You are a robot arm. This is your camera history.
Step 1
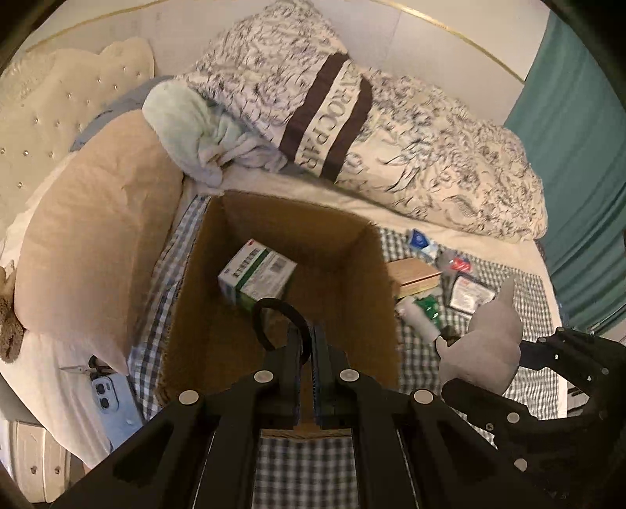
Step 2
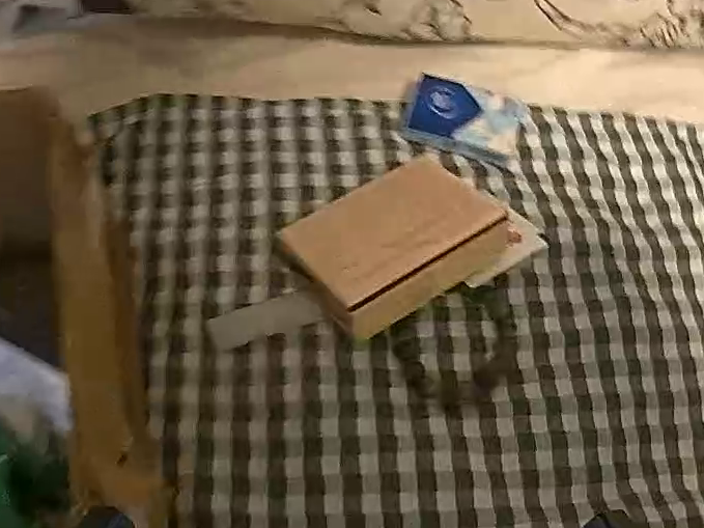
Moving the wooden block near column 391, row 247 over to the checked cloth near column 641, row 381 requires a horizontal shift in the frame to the right.
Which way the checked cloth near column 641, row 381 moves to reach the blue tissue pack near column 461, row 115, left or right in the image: left.
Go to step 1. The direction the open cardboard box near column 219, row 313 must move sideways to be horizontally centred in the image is right.
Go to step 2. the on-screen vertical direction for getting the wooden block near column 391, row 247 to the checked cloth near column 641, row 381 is down
